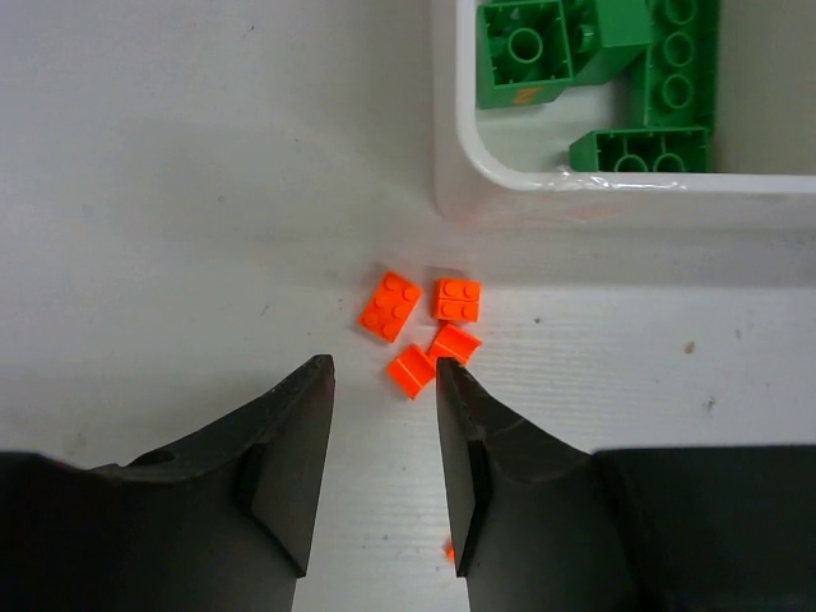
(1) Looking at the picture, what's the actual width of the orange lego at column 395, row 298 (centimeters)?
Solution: 1.5 centimeters, roughly.
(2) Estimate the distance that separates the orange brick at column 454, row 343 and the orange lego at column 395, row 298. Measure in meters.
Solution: Just about 0.030 meters.
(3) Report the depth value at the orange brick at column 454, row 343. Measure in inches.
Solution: It's about 7.8 inches away.
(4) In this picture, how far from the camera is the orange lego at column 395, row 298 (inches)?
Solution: Around 7.5 inches.
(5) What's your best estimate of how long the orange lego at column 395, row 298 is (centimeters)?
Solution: It measures roughly 2.3 centimeters.
